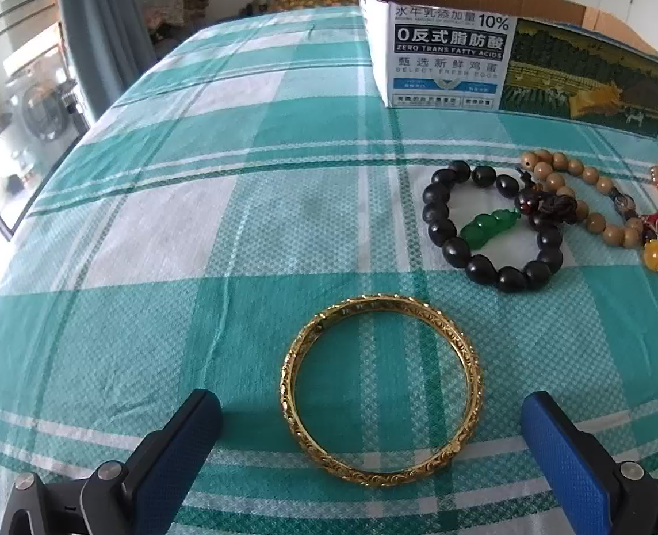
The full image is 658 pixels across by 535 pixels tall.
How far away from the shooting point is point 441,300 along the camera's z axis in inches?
5.19

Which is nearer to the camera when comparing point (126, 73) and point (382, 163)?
point (382, 163)

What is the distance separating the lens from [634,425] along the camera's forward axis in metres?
0.086

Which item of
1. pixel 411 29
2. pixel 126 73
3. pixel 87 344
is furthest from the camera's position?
pixel 126 73

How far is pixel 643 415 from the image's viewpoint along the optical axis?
0.286ft

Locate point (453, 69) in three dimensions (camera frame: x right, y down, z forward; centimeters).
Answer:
(8.2, -13.9, 20.9)

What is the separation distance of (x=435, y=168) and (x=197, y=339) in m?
0.149

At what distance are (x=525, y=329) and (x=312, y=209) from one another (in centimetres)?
11.0

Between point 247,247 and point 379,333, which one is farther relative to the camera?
point 247,247

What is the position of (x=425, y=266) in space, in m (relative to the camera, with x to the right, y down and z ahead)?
(0.040, -0.001, 0.143)

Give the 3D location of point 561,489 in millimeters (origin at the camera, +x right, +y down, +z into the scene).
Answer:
(58, 56, 63)

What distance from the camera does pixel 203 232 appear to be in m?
0.169

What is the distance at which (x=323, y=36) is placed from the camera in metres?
0.391

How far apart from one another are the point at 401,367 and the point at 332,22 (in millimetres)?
529

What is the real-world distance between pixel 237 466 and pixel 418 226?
12.4cm

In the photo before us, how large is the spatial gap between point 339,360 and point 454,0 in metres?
0.413

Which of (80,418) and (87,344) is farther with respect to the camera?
(87,344)

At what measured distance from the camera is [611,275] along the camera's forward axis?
130mm

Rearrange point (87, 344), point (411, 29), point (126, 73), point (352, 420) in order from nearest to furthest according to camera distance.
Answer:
point (352, 420)
point (87, 344)
point (411, 29)
point (126, 73)

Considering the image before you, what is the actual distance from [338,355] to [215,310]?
0.054 metres

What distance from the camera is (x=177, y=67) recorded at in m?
0.382

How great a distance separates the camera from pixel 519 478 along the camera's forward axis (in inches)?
3.38

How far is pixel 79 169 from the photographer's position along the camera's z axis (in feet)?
0.796
